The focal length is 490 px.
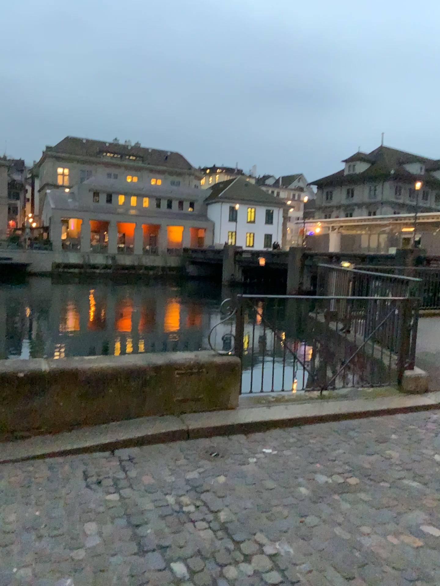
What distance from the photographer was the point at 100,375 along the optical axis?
4000 mm

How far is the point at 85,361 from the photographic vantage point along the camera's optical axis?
391 centimetres

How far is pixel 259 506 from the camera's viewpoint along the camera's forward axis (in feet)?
9.07

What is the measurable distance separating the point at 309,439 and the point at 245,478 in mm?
920

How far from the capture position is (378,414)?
4.61 meters

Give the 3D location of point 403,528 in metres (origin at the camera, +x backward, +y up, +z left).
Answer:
(-2.56, -1.28, -0.97)

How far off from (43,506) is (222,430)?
1.68 metres

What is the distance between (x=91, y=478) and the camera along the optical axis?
307 centimetres

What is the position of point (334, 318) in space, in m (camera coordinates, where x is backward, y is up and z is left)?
(-4.98, -0.32, -1.18)

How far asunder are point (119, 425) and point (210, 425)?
0.76m

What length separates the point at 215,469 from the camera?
3.27 metres

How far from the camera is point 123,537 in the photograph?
240 centimetres

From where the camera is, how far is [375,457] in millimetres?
3523

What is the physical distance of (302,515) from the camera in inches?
105

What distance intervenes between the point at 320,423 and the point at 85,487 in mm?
2178

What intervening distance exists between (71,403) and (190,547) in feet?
6.27

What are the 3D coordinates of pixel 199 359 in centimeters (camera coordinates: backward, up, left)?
(-430, -65, 17)
